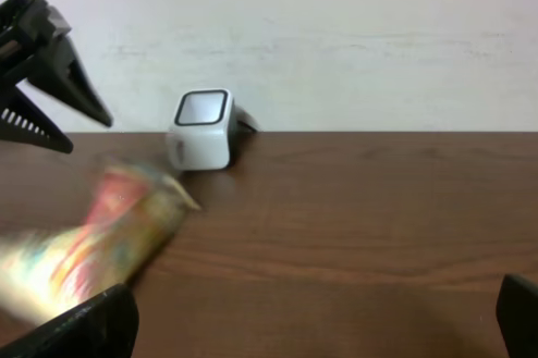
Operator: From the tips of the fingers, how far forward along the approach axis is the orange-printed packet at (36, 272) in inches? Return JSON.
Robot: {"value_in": 7}
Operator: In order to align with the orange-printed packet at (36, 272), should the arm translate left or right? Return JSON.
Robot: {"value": "left"}
